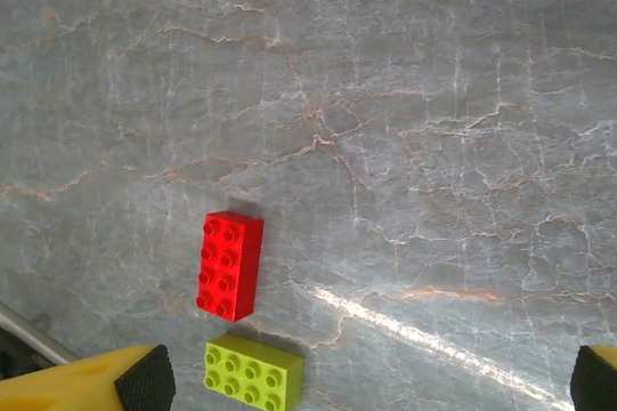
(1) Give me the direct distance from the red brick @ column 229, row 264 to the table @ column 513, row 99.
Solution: approx 18.7 centimetres
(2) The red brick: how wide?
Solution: Around 3.7 centimetres across.
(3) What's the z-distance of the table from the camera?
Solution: Close to 21.7 centimetres.
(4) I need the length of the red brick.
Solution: Maybe 6.6 centimetres.
